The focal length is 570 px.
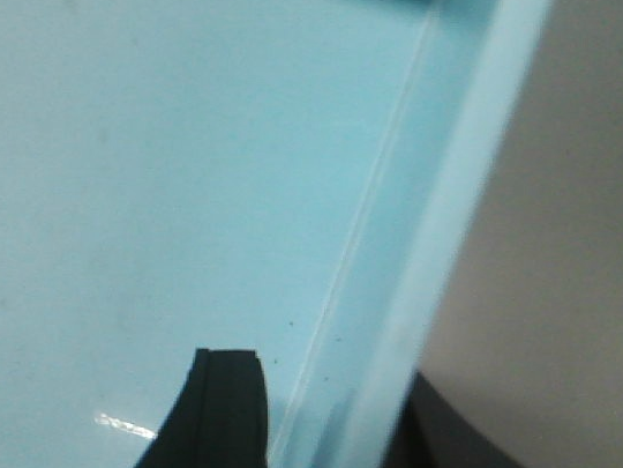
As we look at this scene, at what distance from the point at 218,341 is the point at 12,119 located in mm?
100

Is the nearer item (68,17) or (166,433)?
(166,433)

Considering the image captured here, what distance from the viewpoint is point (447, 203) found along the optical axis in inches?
6.55

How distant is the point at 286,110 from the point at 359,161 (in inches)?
1.14

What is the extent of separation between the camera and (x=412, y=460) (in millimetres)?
80

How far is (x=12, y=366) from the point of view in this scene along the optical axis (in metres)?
0.192

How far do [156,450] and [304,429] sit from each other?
0.113m

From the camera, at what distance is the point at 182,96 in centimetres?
18.5

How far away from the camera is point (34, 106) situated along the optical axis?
0.613 ft

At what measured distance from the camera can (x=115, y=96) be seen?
0.612 feet

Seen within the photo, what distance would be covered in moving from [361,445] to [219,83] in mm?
135

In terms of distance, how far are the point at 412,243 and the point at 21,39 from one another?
5.60 inches

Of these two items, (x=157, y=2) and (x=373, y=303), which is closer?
(x=373, y=303)

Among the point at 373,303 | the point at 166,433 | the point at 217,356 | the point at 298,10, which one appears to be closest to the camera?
the point at 166,433

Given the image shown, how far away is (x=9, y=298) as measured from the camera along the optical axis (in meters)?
0.190

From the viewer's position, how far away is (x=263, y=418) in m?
0.091

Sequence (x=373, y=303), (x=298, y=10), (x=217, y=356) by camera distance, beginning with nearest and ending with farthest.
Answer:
(x=217, y=356), (x=373, y=303), (x=298, y=10)

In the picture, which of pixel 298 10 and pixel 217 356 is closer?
pixel 217 356

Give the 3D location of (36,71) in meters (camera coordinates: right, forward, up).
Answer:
(-0.090, 0.187, 0.054)

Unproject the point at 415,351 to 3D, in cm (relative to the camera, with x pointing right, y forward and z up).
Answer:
(3.7, 20.6, -4.2)

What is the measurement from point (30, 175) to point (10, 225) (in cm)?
1.8

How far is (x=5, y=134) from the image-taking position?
188 millimetres

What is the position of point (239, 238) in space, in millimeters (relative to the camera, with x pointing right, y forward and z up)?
(-24, 186, -1)
